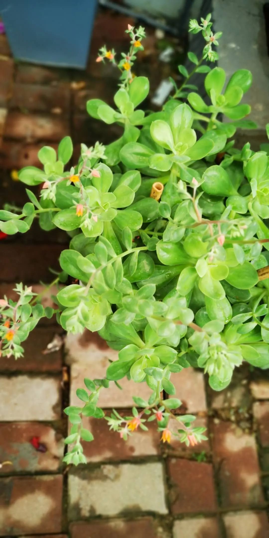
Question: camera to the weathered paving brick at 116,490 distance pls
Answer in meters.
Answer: 1.169 m

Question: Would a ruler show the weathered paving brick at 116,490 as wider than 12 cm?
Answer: no

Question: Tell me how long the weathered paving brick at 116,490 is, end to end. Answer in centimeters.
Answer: 19.5 cm

